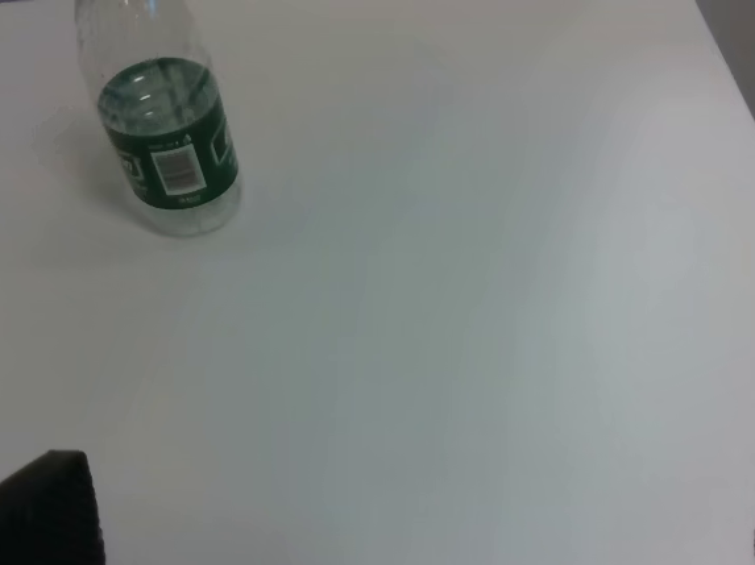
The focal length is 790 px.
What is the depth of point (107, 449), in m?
0.364
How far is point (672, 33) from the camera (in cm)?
55.0
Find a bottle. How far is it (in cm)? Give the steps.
Position in the image: (145, 66)
Edge pixels: (106, 129), (217, 87)
Apparent span = sqrt((217 - 106)^2 + (129 - 87)^2) = 119 px
Real span ≈ 5.7 cm
Depth = focal length * real span / apparent span = 790 * 5.7 / 119 = 37.8 cm
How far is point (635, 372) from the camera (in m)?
0.386
